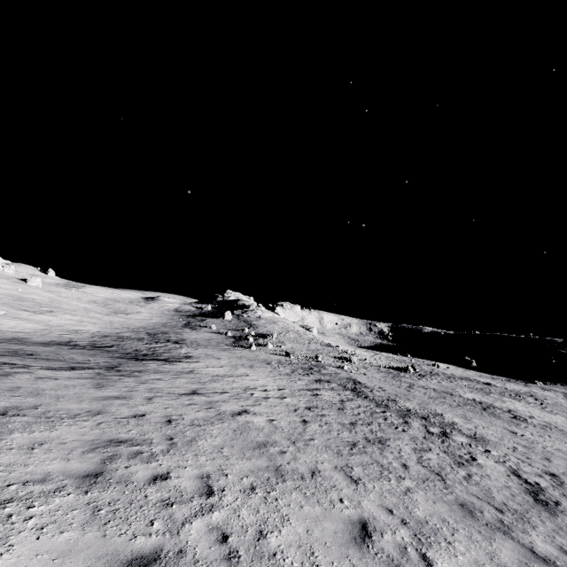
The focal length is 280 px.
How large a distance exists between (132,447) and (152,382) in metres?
8.56

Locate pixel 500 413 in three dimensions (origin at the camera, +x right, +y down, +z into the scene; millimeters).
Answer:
(20870, 12454, 27203)

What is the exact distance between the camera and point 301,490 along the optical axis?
6.59m

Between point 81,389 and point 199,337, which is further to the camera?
point 199,337

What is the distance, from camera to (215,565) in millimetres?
3879

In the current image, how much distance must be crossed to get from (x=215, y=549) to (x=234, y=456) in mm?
3621

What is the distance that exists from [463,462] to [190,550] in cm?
1204

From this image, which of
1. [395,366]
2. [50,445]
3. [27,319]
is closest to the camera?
[50,445]

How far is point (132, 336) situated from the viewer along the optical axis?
144 ft

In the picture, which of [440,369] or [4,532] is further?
[440,369]

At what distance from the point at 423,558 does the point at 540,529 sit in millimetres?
4934

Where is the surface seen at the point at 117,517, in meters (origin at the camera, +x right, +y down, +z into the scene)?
(-2.55, 3.60, 4.36)

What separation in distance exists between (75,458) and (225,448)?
3.65 m

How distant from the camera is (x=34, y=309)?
1900 inches

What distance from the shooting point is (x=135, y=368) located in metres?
18.2

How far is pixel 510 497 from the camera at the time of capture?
903 cm

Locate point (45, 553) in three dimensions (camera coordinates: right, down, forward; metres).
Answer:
(-2.90, 3.29, 3.46)

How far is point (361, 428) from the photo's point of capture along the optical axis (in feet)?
45.3

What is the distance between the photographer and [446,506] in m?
7.47

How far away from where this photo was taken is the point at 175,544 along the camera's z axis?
4090 millimetres

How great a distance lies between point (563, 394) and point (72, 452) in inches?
3171

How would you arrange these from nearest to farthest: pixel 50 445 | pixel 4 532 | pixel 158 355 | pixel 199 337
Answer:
pixel 4 532
pixel 50 445
pixel 158 355
pixel 199 337

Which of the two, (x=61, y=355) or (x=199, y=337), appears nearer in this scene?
(x=61, y=355)
